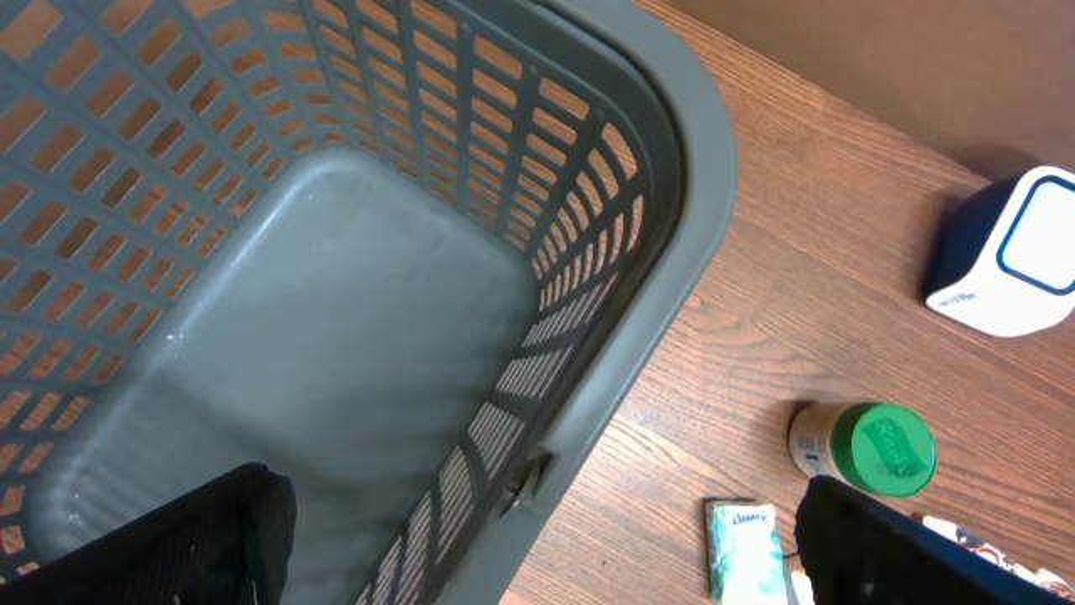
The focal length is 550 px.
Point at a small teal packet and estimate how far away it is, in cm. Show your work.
Location: (741, 523)
Edge pixels: (710, 555), (779, 550)
Size in the image = √((779 - 710)² + (555 - 550)²) = 69 px
True size ≈ 5.2 cm
Depth = focal length · true size / size in the image = 550 · 5.2 / 69 = 41.4 cm
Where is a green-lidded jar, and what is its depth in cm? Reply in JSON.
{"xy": [860, 442], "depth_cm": 38.3}
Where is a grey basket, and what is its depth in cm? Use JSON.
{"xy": [367, 204], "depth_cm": 43.6}
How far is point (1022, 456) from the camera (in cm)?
48.1
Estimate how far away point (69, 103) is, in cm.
24.7
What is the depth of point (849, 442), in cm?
38.4
